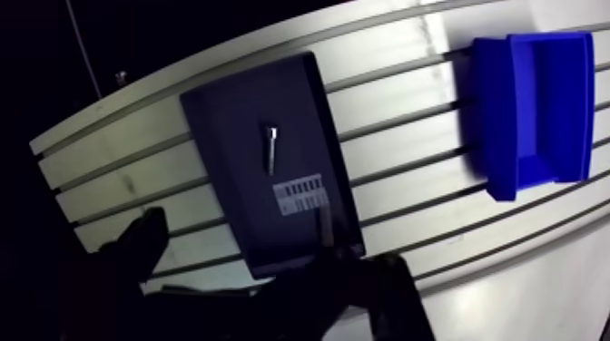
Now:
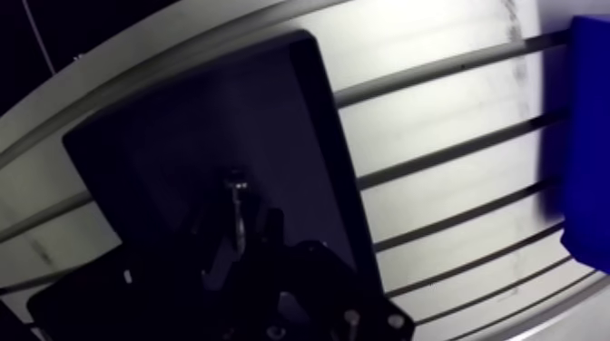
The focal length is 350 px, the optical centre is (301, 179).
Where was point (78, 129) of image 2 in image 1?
[189, 92]
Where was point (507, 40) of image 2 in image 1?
[426, 55]
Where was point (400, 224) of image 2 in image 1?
[367, 167]
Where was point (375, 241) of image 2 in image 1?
[350, 178]
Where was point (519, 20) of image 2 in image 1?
[434, 43]
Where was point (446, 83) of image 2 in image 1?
[388, 81]
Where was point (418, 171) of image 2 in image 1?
[376, 132]
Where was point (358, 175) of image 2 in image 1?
[338, 133]
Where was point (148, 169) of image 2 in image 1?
[221, 122]
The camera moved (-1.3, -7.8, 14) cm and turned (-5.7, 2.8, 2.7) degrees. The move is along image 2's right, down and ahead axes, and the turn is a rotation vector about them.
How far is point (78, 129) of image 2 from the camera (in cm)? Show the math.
Same point in image 1: (189, 92)
Lens distortion: too large to triangulate
Depth ≈ 13.8 cm
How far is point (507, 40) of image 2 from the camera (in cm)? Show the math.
Same point in image 1: (426, 55)
Lens distortion: too large to triangulate
Depth ≈ 15.2 cm
